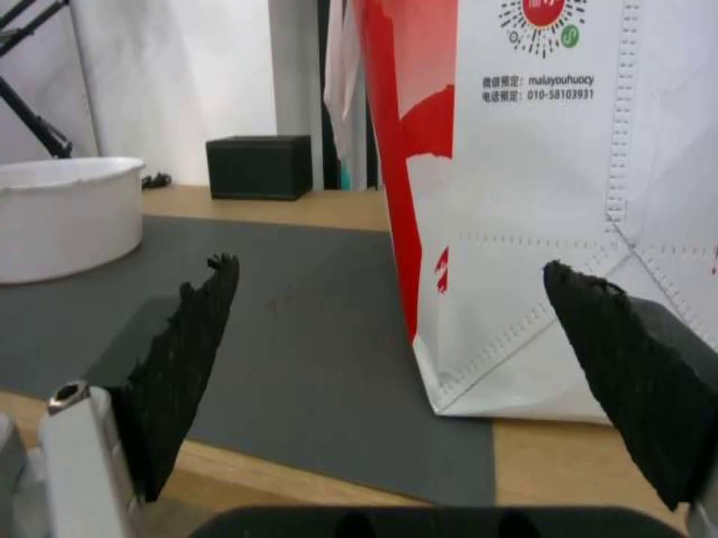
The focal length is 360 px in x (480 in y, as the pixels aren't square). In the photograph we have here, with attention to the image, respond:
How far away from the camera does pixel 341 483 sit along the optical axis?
21.8cm

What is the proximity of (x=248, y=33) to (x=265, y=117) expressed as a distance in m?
0.142

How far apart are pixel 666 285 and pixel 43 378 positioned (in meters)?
0.474

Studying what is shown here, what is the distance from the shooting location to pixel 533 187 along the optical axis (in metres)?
0.217

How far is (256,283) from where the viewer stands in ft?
1.452

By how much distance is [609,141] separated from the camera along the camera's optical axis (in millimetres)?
205

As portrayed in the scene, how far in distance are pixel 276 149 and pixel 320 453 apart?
2.007ft

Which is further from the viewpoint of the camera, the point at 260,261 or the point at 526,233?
the point at 260,261

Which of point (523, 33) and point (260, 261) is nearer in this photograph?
point (523, 33)

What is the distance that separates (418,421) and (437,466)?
34 mm

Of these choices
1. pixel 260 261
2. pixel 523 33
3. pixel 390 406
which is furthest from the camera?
pixel 260 261

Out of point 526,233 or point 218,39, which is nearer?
point 526,233

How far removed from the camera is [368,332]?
0.351 meters

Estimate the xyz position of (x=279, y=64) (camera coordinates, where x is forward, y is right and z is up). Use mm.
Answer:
(882, -197, 371)

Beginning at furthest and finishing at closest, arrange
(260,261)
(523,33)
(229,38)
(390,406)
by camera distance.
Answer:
(229,38) → (260,261) → (390,406) → (523,33)

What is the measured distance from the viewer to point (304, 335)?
34.8cm

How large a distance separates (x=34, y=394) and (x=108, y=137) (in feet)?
2.922

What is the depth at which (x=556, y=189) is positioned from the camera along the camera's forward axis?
21.5 centimetres

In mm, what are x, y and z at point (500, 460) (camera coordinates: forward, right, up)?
(227, 87, -90)

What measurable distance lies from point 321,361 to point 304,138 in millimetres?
588

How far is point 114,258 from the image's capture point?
0.511m

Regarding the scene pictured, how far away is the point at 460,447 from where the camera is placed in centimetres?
23.6

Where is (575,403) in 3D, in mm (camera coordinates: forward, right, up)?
(232, 137, -65)
